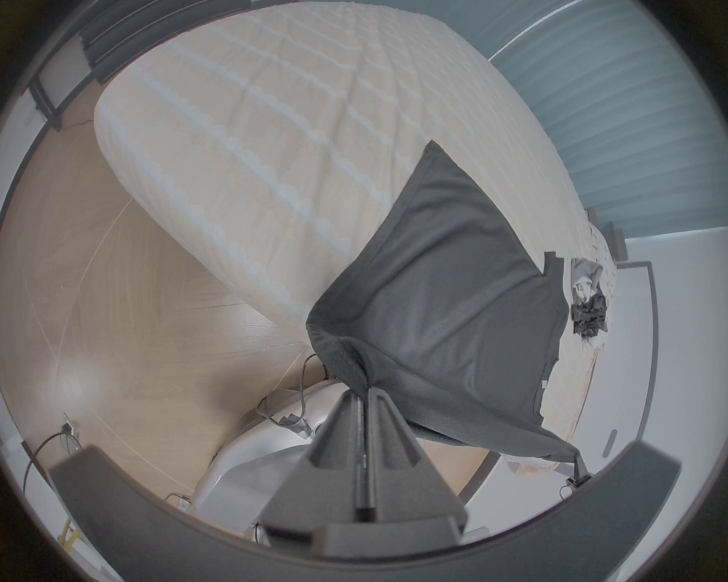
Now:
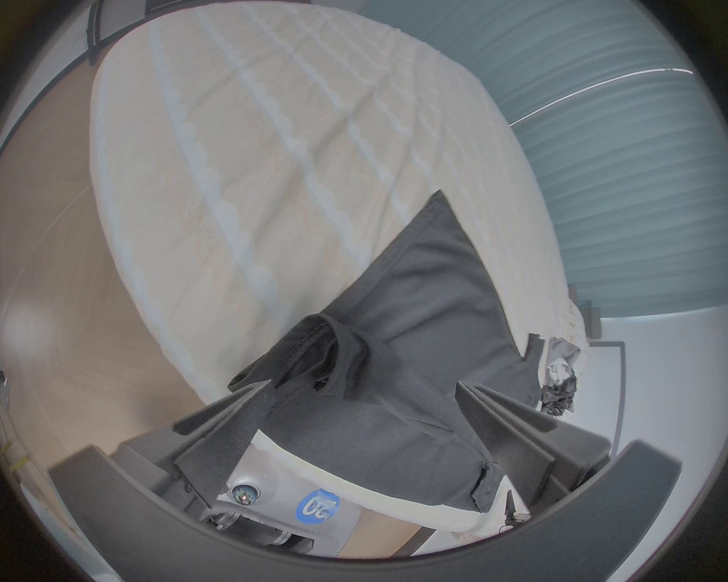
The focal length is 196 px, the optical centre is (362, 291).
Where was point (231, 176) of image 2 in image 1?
[282, 166]
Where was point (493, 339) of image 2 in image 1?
[507, 254]
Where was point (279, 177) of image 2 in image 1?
[314, 159]
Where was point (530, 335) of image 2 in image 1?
[546, 253]
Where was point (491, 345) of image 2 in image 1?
[506, 259]
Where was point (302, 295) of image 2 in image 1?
[353, 233]
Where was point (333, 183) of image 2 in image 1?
[351, 155]
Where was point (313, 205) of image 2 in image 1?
[343, 173]
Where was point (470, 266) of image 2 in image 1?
[471, 195]
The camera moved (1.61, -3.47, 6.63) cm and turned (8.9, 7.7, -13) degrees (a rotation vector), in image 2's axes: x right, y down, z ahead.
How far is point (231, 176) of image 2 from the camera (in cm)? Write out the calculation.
In image 1: (282, 166)
Lens distortion: too large to triangulate
Depth by eye ≈ 11.0 cm
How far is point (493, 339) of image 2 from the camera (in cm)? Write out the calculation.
In image 1: (507, 254)
Lens distortion: too large to triangulate
Depth by eye ≈ 24.7 cm
